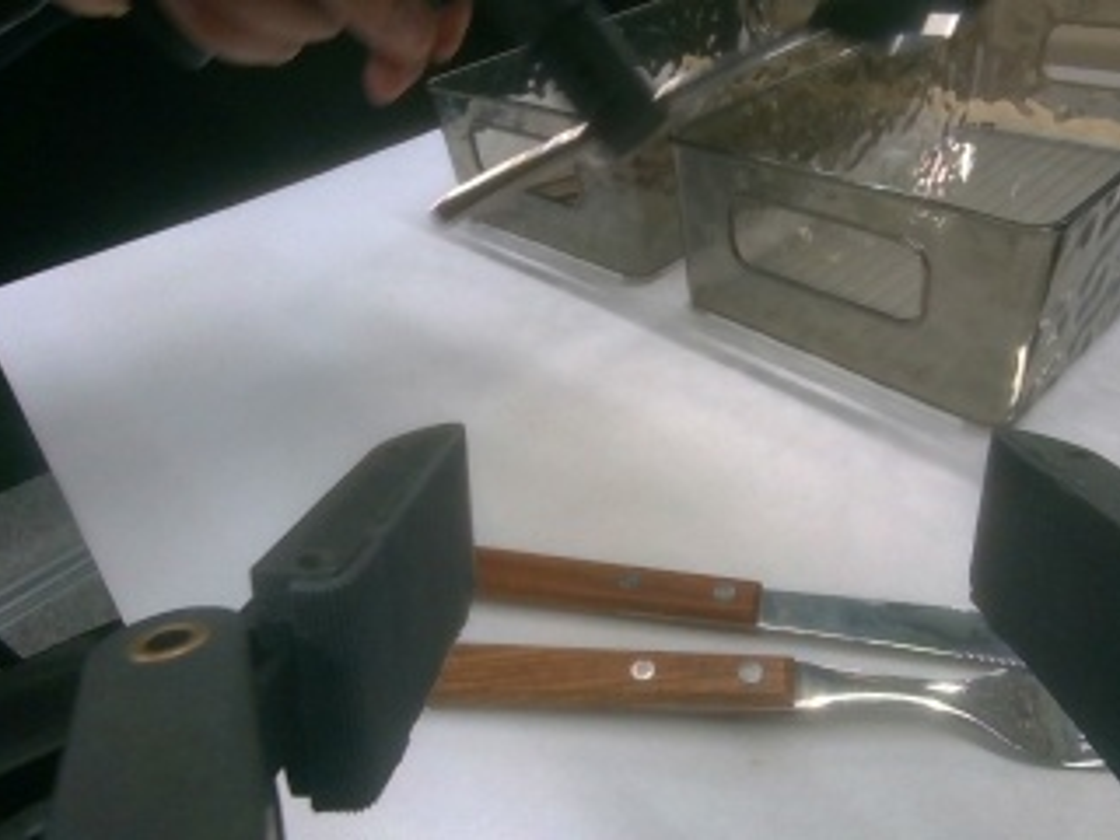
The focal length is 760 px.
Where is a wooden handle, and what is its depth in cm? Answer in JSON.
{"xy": [498, 673], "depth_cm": 19.6}
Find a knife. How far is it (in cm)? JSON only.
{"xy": [523, 579], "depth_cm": 22.1}
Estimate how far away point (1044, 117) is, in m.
0.434
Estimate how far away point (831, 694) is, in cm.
18.6
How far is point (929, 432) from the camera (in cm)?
26.4
